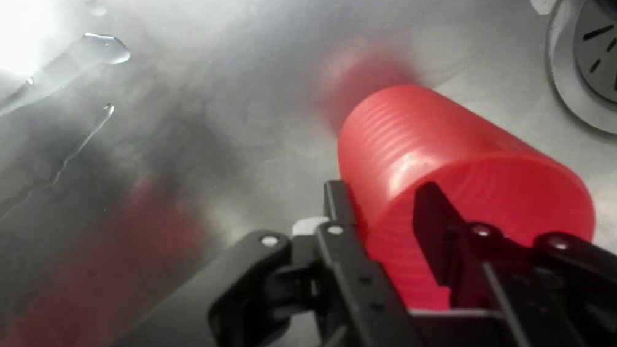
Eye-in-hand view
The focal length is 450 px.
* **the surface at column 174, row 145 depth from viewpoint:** 246 millimeters.
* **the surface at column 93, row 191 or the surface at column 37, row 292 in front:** The surface at column 37, row 292.
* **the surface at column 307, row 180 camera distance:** 261 millimeters.
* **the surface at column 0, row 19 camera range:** 202 millimeters.
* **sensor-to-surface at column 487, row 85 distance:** 232 millimeters.
